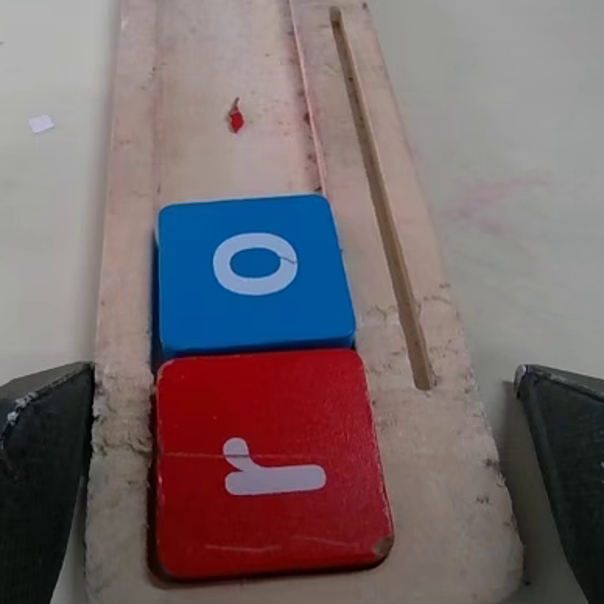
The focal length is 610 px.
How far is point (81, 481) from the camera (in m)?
0.091
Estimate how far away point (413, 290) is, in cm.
10.3
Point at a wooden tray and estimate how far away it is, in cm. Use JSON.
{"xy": [277, 39], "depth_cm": 14.0}
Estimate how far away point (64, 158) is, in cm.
12.5
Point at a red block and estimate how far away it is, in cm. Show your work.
Location: (268, 464)
Opposite edges: (155, 471), (379, 457)
Size in pixels = √((379 − 155)² + (471 − 457)²) = 224 px
Physical size ≈ 3.0 cm
Distance from the camera = focal length × physical size / size in pixels = 610 × 3.0 / 224 = 8.2 cm
